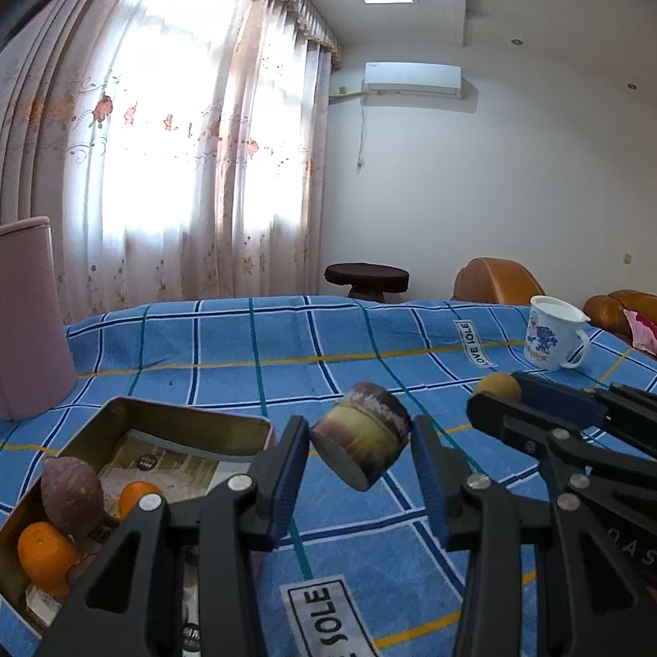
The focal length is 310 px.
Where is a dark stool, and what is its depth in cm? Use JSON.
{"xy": [367, 277], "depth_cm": 203.9}
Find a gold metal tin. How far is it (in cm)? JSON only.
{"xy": [186, 422], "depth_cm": 20.8}
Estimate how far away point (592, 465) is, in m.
0.075
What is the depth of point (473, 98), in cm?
183.7
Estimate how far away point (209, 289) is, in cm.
129.2
